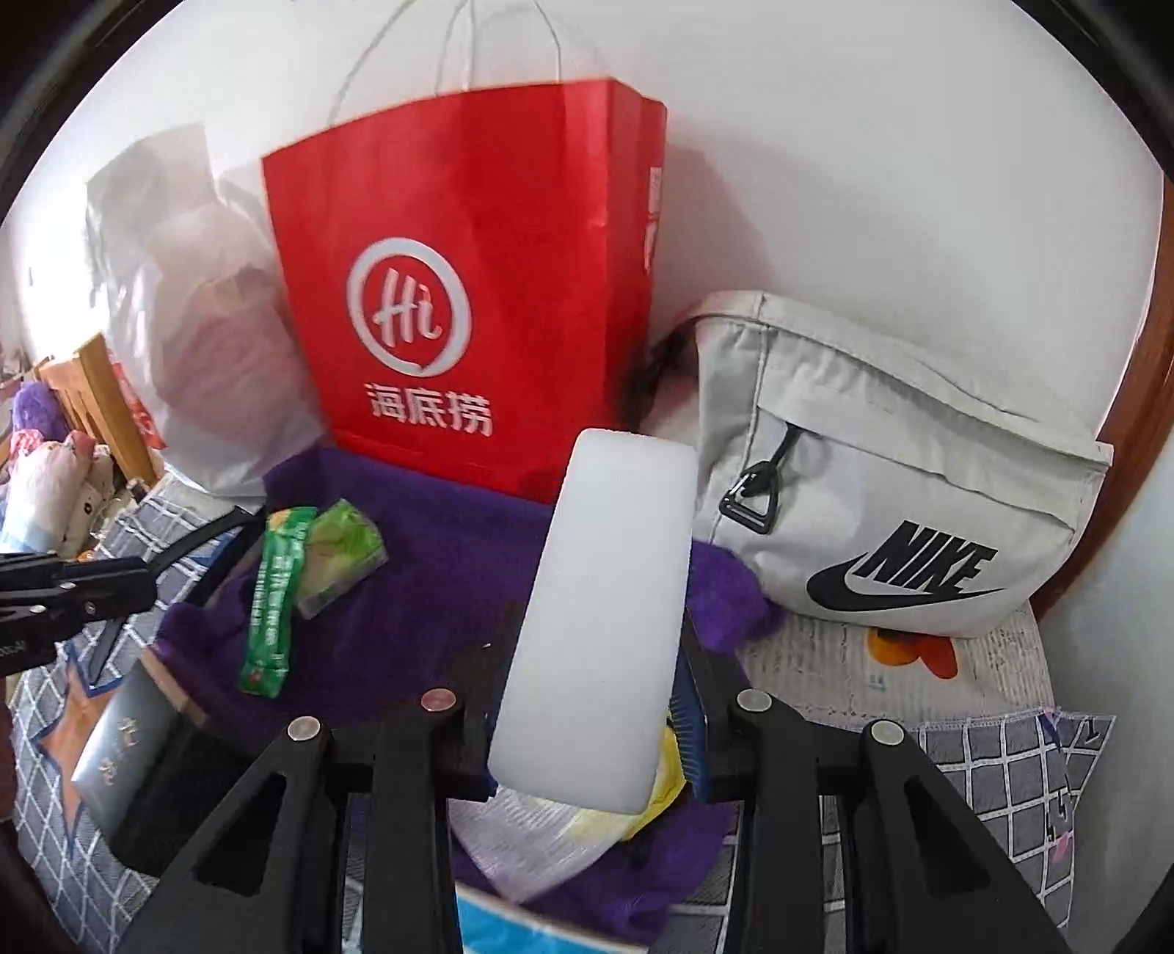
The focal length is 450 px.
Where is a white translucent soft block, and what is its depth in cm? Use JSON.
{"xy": [585, 704], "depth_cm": 7.7}
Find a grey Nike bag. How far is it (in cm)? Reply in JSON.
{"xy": [890, 488], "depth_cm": 20.0}
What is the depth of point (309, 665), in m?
0.22
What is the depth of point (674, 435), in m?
0.26
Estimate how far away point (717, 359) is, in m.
0.22
